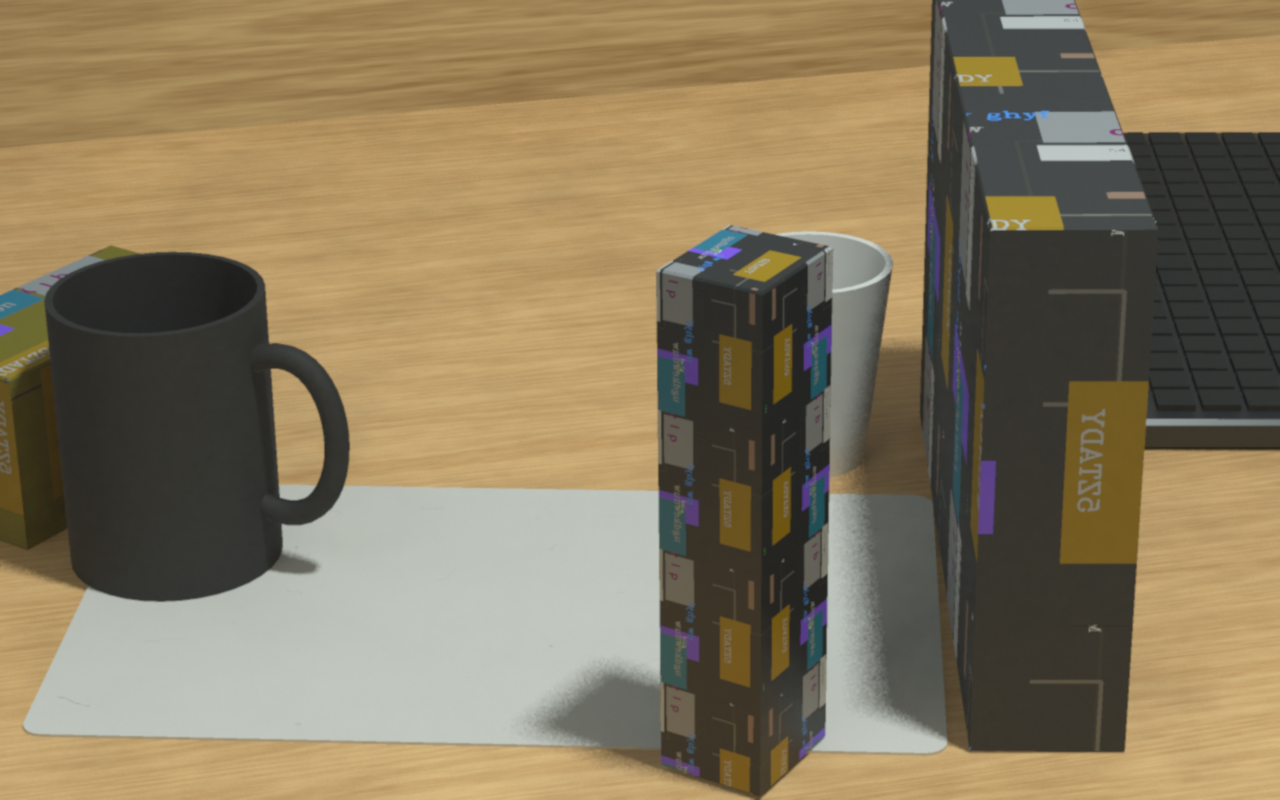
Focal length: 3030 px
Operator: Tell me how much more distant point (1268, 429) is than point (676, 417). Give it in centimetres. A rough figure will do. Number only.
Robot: 28
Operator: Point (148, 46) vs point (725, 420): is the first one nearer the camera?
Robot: no
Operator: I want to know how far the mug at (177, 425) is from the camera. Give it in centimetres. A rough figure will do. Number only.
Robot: 113
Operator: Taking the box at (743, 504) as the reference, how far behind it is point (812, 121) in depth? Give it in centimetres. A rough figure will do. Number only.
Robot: 67
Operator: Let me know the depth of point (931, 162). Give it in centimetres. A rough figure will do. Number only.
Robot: 124
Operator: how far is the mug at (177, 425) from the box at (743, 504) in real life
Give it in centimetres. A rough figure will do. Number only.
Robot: 25
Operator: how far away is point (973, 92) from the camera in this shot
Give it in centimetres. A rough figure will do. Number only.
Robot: 110
